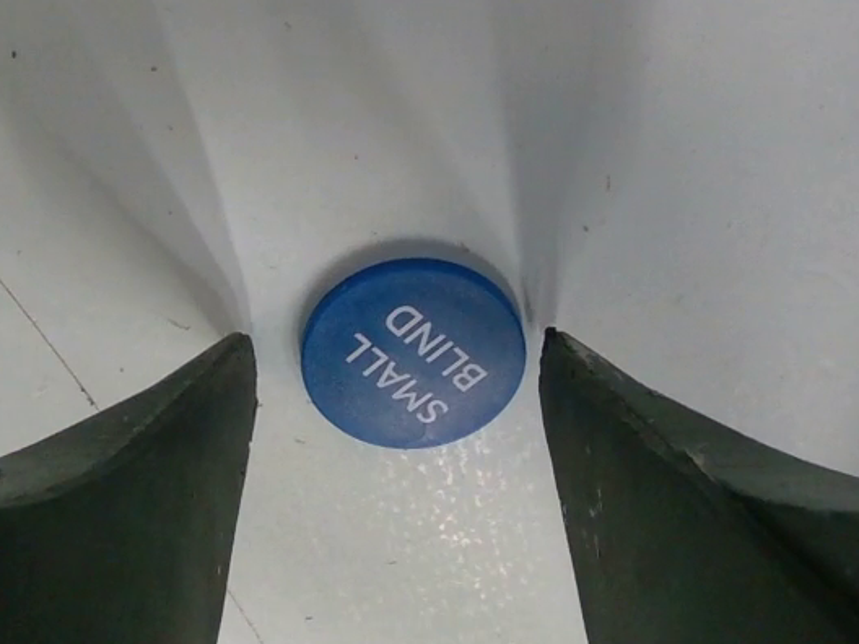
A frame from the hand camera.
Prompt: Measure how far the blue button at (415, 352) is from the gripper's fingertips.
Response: The blue button at (415, 352) is 0.4 cm away.

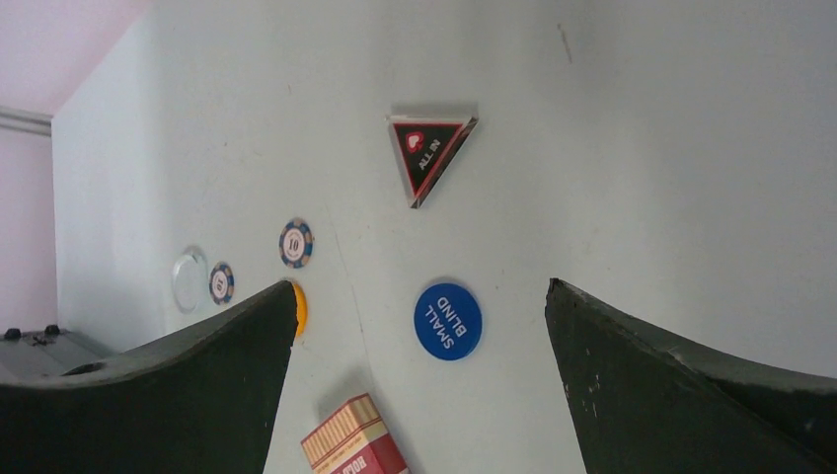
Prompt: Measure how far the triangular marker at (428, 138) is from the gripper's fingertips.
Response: The triangular marker at (428, 138) is 15.3 cm away.

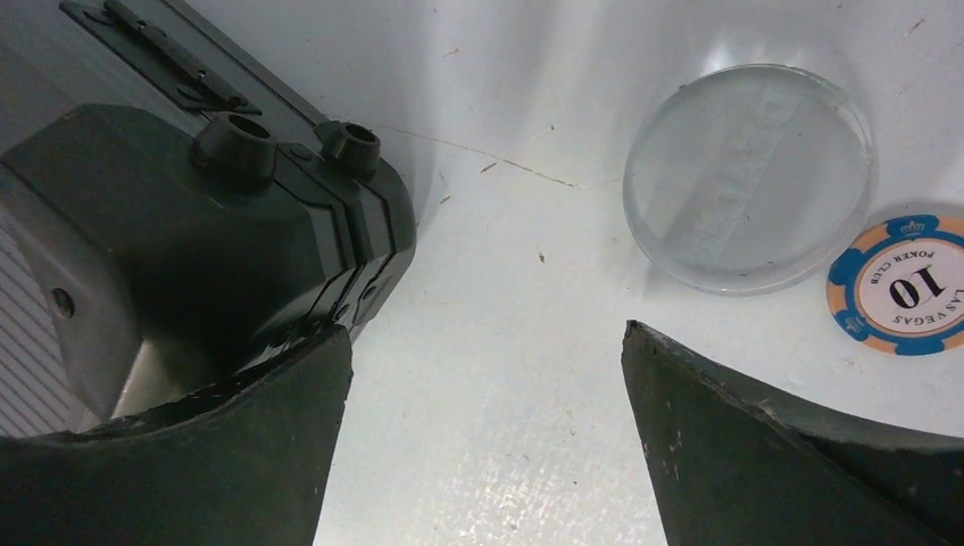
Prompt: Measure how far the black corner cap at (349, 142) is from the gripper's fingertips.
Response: The black corner cap at (349, 142) is 6.8 cm away.

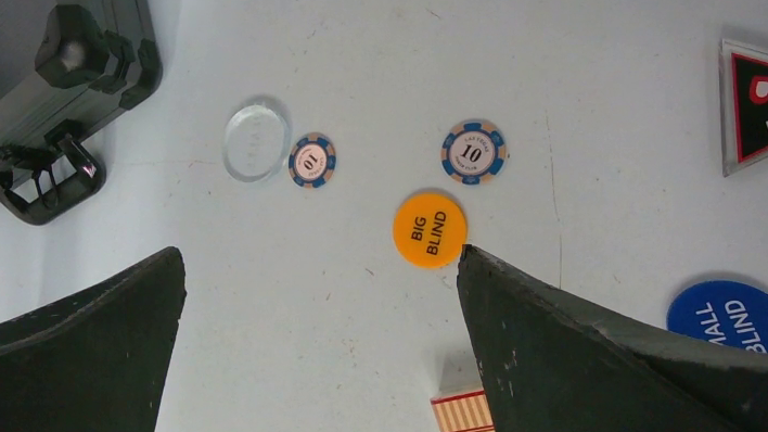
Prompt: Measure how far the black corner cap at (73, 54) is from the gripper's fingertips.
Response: The black corner cap at (73, 54) is 32.5 cm away.

